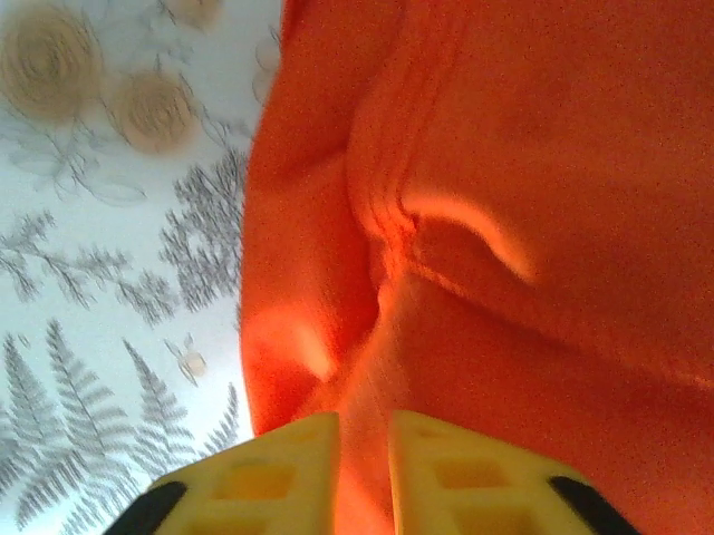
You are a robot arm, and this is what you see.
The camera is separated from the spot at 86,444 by 169 millimetres.
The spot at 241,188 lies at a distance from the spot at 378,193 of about 58 millimetres.
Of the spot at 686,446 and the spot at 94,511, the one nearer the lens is the spot at 686,446.
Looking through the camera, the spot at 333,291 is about 124 millimetres away.
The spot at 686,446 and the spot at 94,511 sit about 204 millimetres from each other.
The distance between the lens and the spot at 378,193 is 114 millimetres.
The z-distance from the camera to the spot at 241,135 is 147 millimetres.
